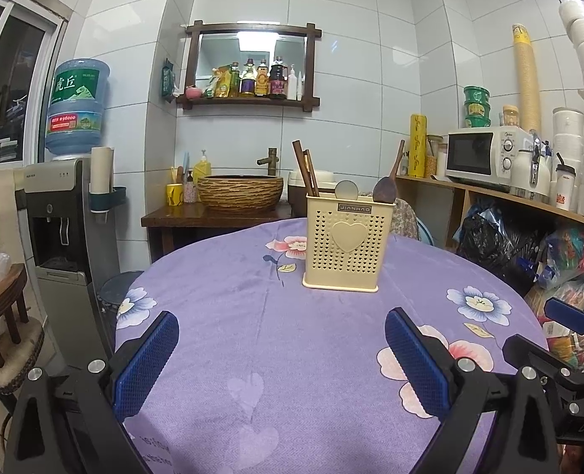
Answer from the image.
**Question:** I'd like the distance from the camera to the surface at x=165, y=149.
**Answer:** That's 112.9cm.

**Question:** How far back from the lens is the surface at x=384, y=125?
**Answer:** 139.2cm, roughly.

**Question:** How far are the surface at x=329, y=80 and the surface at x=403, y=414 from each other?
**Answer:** Roughly 153.3cm.

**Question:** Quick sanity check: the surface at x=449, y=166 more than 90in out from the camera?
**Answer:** No

